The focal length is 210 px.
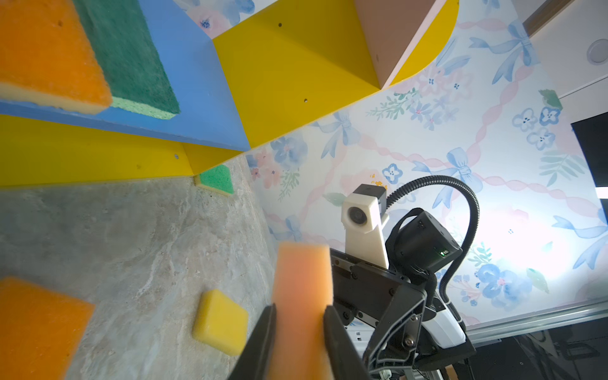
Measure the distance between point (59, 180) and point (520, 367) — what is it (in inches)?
47.85

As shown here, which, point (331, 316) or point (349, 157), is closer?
point (331, 316)

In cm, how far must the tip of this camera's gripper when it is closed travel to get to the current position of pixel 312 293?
1.2

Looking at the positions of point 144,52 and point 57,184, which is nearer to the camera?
point 144,52

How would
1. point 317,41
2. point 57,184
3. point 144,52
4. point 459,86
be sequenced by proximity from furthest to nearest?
point 459,86 → point 317,41 → point 57,184 → point 144,52

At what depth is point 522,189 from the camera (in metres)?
0.630

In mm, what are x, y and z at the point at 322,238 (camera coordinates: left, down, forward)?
(-88, 149, 778)

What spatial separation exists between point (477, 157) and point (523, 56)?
29.8 cm

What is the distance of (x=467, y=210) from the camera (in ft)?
2.176

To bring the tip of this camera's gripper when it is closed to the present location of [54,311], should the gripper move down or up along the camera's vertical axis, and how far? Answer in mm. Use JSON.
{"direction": "down", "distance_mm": 43}

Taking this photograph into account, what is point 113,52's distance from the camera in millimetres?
152

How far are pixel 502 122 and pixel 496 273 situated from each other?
1.419 ft

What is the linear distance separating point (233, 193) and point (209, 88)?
0.922 feet

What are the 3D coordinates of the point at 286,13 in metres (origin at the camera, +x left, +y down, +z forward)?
(0.021, -0.293, 0.367)

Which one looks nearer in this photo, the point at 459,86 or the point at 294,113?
the point at 294,113

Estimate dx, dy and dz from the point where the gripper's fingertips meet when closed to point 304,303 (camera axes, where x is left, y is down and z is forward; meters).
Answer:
(-0.004, -0.005, 0.003)

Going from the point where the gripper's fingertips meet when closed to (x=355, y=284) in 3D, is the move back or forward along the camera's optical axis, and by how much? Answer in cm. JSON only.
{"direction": "forward", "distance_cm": 13.7}

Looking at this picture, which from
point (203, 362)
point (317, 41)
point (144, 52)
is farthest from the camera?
point (317, 41)

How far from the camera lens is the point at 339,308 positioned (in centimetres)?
23.8

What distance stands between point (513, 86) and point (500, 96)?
0.132 ft

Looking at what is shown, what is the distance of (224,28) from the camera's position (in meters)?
0.594

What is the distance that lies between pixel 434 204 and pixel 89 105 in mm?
795

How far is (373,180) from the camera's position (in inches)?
28.82

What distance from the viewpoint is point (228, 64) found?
1.297 feet

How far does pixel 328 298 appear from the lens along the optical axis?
10.0 cm

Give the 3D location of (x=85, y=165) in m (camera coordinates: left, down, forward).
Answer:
(0.252, -0.033, 0.251)

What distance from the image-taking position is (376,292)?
0.217 metres
